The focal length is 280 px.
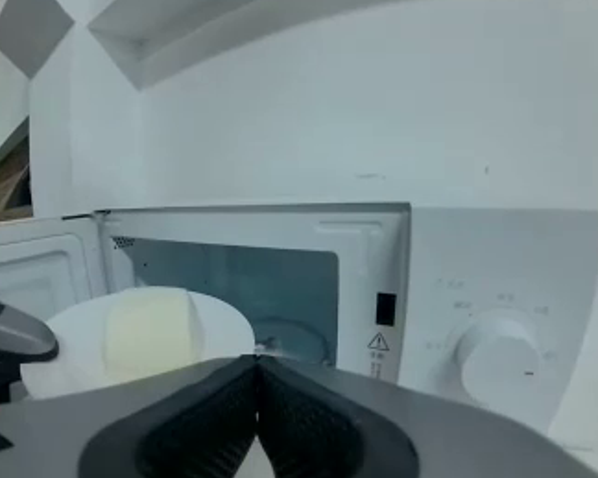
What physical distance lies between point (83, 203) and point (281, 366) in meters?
0.665

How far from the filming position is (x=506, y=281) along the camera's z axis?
0.371 feet

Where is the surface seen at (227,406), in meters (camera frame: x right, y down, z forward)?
(-0.023, 0.058, 0.086)

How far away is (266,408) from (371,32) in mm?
517

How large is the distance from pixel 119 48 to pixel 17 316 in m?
0.771

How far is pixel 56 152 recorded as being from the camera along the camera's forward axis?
534mm

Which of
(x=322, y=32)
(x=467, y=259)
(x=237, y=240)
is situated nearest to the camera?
(x=467, y=259)

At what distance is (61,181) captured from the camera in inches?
21.07

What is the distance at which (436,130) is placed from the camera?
0.389 meters

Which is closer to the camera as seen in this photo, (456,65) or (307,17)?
(456,65)

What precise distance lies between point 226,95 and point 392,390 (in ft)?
1.926

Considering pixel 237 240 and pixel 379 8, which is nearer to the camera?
pixel 237 240

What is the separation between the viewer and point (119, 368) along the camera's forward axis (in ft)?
0.425

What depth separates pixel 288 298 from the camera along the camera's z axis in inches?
18.80

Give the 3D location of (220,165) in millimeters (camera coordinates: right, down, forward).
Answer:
(-164, -156, 558)

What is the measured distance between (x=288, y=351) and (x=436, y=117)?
40.3 cm

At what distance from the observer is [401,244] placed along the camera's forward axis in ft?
0.532

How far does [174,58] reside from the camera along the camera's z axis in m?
0.559

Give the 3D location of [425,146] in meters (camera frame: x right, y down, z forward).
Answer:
(0.197, -0.138, 0.401)

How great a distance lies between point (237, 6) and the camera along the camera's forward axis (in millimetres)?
469

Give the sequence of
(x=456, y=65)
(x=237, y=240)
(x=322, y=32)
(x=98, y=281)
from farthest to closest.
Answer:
(x=322, y=32) > (x=456, y=65) > (x=98, y=281) > (x=237, y=240)

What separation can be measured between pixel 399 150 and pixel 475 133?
0.117 m
